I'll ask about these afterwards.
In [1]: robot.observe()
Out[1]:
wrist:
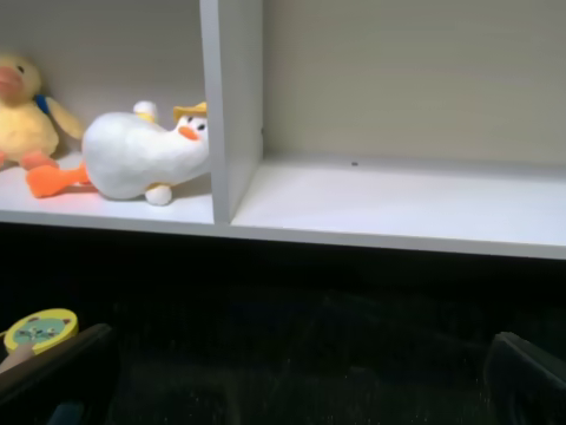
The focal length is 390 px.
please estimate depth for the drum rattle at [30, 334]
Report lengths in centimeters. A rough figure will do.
31
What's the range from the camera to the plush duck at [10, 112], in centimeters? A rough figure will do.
40
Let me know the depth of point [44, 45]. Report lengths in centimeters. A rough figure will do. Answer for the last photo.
42
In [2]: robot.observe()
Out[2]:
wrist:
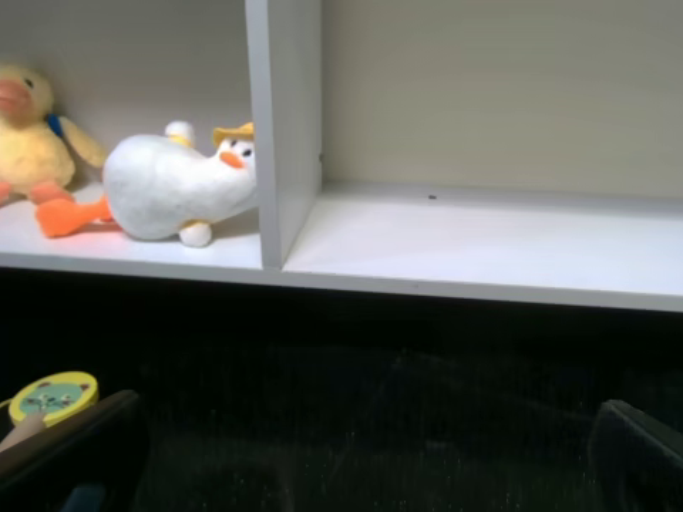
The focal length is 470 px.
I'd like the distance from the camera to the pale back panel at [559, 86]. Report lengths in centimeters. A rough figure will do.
39
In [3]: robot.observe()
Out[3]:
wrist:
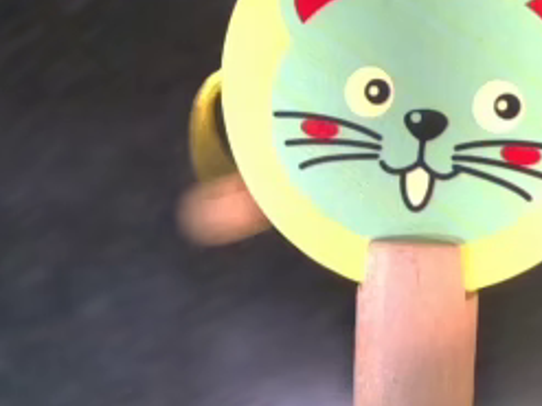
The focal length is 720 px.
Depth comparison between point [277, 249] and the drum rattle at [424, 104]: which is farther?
point [277, 249]
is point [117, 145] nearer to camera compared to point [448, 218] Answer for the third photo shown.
No.
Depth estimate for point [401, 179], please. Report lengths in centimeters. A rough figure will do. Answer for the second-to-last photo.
45
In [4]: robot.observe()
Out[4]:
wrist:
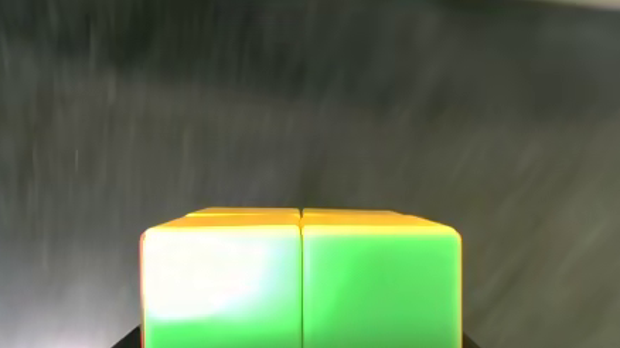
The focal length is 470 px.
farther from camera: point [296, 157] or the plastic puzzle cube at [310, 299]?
point [296, 157]
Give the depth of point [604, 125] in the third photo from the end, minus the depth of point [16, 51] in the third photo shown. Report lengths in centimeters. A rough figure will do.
16
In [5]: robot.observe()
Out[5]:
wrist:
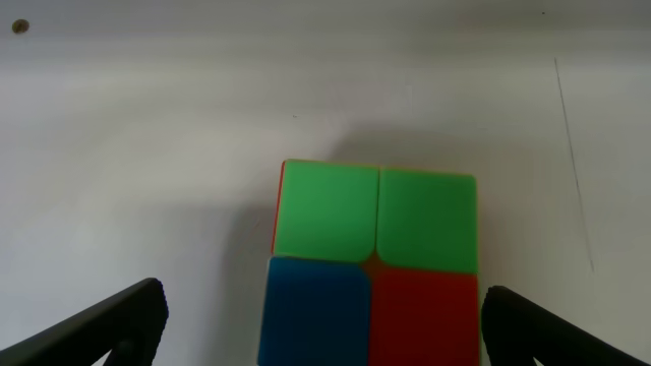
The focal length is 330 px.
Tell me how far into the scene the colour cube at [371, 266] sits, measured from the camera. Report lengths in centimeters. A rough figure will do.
10
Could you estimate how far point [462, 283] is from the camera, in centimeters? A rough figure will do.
10
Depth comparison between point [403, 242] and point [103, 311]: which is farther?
point [403, 242]
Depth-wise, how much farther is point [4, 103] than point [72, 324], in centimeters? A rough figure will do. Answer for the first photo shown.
8
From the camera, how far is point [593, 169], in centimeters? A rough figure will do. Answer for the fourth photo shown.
23
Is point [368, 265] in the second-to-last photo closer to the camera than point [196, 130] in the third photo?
Yes.
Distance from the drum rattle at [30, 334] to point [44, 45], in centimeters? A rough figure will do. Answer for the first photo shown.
29
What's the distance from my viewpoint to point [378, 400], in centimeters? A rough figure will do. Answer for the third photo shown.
8
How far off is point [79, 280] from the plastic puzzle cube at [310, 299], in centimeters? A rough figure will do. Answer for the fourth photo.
15
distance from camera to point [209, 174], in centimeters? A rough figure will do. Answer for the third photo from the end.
22
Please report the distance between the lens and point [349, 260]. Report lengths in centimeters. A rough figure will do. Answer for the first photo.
41
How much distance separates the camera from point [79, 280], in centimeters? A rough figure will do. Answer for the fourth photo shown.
18
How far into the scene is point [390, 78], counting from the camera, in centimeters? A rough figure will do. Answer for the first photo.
40
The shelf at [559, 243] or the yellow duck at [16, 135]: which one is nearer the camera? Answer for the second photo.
shelf
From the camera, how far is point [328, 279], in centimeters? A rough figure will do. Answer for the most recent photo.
10
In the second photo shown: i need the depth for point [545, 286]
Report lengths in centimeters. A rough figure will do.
29
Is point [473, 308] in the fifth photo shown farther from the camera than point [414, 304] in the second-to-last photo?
Yes.
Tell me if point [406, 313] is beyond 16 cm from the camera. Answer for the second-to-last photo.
No.
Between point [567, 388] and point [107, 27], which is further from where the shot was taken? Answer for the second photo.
point [107, 27]
